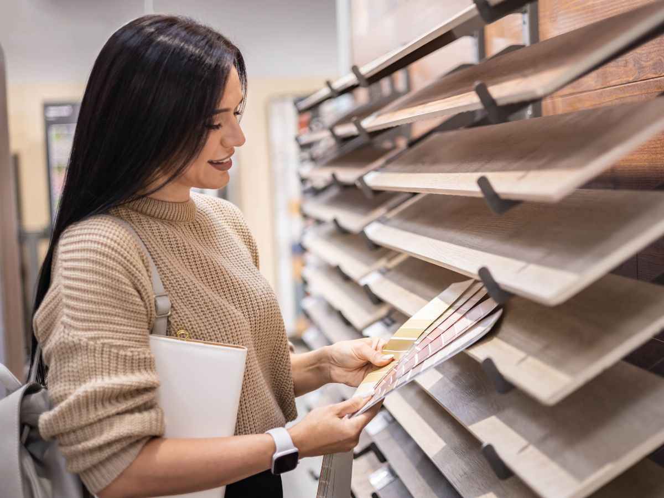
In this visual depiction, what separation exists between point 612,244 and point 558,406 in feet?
0.92

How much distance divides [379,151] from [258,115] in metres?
3.46

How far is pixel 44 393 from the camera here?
105 cm

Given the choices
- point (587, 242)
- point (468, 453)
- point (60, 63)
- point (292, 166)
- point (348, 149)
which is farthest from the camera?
point (292, 166)

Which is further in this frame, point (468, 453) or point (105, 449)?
point (468, 453)

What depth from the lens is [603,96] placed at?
132cm

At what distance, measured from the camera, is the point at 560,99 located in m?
1.47

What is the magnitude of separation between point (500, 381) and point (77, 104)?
460 centimetres

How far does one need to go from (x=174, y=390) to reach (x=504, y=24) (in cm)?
130

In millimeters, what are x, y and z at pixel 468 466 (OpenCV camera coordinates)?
(246, 391, 1129)

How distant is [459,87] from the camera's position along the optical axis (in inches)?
47.6

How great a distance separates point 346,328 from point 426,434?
0.95 metres

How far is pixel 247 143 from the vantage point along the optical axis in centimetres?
542

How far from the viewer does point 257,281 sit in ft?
4.40

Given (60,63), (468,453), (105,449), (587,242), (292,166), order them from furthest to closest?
(292,166) → (60,63) → (468,453) → (105,449) → (587,242)

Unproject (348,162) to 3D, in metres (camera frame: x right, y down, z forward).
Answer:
(0.06, -0.31, 2.23)

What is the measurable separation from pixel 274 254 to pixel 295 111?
1261 millimetres

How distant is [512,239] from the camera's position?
1.02 m

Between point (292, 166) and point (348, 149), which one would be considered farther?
point (292, 166)

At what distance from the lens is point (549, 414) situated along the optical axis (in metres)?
0.93

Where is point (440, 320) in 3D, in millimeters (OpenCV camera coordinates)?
(193, 126, 1118)

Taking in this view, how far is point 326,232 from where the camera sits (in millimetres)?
2564

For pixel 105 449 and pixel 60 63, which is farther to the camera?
pixel 60 63
